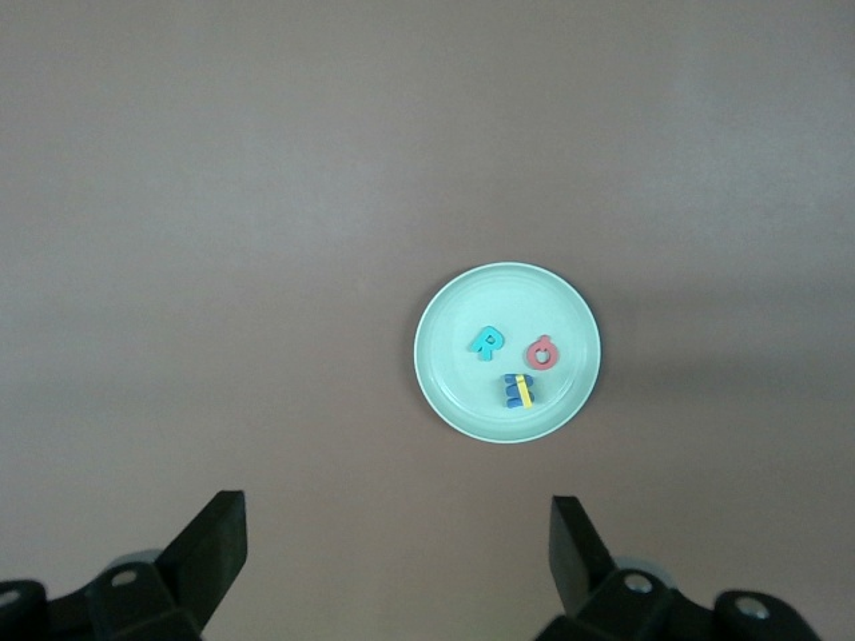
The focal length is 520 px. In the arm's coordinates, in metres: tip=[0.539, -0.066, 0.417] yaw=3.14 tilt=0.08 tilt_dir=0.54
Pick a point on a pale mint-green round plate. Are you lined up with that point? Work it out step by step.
Pale mint-green round plate: pixel (521, 299)
Spot straight below the gripper: (448, 333)
Error right in the picture ≈ 0.081 m
Error up in the picture ≈ 0.036 m
Picture right, in the arm's axes = (cos(yaw), sin(yaw)) = (cos(3.14), sin(3.14)) = (-1.000, 0.002)
Picture up, in the arm's axes = (-sin(yaw), cos(yaw)) = (-0.002, -1.000)
Move = error right · picture right + error up · picture up = 0.081 · (-1.000, 0.002) + 0.036 · (-0.002, -1.000) = (-0.081, -0.036) m
Goal = tip + move = (0.539, -0.066) + (-0.081, -0.036) = (0.458, -0.102) m
Length of the move = √((-0.081)² + (-0.036)²) = 0.089 m
Lined up (within 0.02 m)? 0.089 ≥ 0.02, so no
